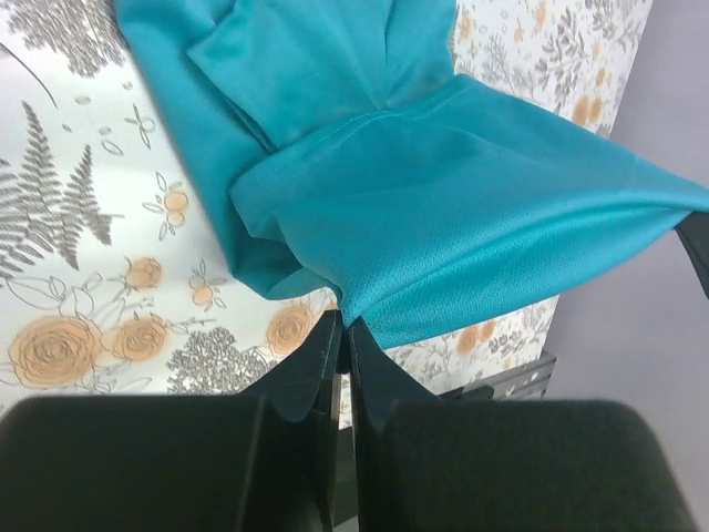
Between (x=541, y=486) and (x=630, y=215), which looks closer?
(x=541, y=486)

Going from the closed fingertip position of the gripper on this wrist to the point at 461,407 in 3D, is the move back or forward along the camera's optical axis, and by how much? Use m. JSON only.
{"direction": "back", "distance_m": 0.116}

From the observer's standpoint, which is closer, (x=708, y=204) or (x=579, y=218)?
(x=579, y=218)

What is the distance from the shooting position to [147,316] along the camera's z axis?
24.8 cm

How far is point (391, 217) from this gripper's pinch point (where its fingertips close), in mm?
50

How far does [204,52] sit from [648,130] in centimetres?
61.3

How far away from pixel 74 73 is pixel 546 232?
0.22 m

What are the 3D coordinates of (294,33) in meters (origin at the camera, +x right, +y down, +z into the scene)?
(-0.029, -0.132, 0.241)

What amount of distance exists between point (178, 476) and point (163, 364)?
0.26 meters

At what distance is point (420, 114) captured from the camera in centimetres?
27.6

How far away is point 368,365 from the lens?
96 mm

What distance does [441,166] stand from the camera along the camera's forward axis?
0.21m

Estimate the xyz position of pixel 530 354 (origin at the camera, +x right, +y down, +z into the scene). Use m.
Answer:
(0.273, 0.124, 0.640)

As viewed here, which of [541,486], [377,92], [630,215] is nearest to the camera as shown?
[541,486]

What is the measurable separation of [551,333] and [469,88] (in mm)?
529

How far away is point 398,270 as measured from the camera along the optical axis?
0.15 metres

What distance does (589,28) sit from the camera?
1.541 feet

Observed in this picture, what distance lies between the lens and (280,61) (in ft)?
0.79

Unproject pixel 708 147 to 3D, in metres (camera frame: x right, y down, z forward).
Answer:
(0.457, -0.154, 0.541)

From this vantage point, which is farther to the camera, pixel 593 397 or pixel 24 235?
pixel 593 397

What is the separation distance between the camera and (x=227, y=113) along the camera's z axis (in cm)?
23.5

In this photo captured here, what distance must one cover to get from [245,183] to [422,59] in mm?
166

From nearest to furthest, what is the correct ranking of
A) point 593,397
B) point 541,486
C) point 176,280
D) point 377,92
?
point 541,486
point 176,280
point 377,92
point 593,397

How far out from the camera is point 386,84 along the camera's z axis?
0.29m

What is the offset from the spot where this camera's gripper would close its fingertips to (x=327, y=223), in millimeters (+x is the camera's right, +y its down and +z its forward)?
(-6, -37, 28)

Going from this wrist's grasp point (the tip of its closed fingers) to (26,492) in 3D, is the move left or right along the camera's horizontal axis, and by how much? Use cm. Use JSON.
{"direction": "left", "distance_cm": 2.0}

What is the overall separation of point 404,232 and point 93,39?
165 mm
